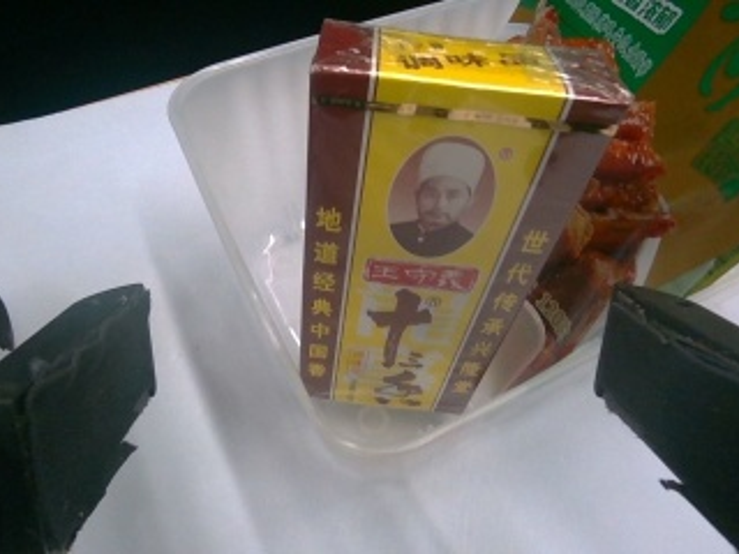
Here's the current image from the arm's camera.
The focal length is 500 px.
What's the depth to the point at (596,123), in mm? 96 mm
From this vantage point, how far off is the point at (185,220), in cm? 26.0 cm
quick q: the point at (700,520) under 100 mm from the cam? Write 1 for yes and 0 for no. 0
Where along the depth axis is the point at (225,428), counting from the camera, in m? 0.191 m
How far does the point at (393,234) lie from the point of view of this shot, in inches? 4.6 in
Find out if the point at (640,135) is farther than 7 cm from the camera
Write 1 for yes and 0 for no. 1
